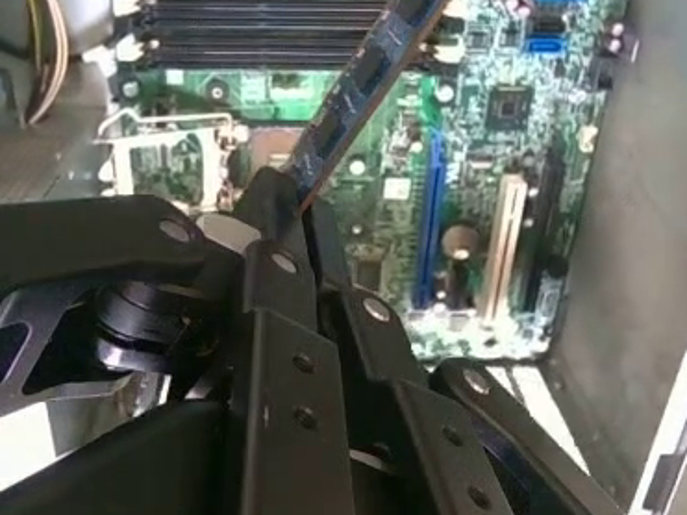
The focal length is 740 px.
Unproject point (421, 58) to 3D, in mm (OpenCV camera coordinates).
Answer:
(37, -95, 354)

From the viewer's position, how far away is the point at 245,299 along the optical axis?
4.20 inches

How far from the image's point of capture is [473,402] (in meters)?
0.112

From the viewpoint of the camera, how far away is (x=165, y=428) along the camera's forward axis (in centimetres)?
8.0

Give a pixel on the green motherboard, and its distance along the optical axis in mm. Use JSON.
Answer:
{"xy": [486, 110], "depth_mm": 379}

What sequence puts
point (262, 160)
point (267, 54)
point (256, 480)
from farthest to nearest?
point (262, 160) → point (267, 54) → point (256, 480)

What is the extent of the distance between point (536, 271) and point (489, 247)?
31 millimetres

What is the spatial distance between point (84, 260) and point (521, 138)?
1.065ft

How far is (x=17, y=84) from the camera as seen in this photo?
0.359 metres

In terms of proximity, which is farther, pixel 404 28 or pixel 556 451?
pixel 404 28

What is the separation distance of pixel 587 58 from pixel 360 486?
33.0cm

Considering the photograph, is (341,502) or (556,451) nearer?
(341,502)

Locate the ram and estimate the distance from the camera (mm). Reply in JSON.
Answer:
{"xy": [384, 63], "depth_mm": 143}

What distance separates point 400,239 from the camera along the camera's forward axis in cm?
41.1

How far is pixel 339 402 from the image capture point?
89 millimetres

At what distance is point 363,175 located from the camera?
390 mm

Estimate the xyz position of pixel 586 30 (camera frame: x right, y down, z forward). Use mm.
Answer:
(116, -109, 362)

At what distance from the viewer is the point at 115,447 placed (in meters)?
0.074

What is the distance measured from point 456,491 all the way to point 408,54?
0.085 meters
